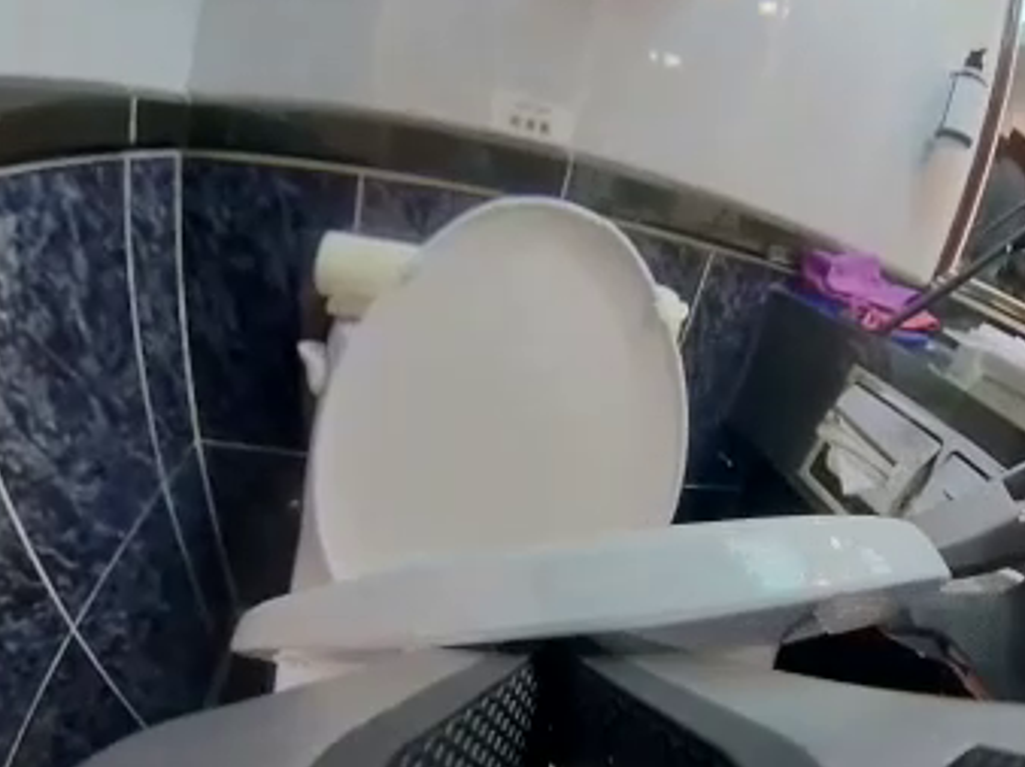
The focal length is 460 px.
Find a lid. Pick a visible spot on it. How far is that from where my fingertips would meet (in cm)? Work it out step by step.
Where the fingertips would meet: at (575, 605), depth: about 11.0 cm
Lid: at (507, 401), depth: about 40.9 cm
Ahead = object depth - fingertip depth = 40.9 - 11.0 = 29.9 cm
Right of the fingertips: about -4.0 cm
Down from the fingertips: about -4.7 cm
Straight-line distance = sqrt(ahead^2 + right^2 + down^2) = sqrt(29.9^2 + (-4.0)^2 + (-4.7)^2) = 30.5 cm
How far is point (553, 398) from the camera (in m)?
0.417
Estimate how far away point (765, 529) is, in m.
0.087
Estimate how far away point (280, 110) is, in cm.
42.7
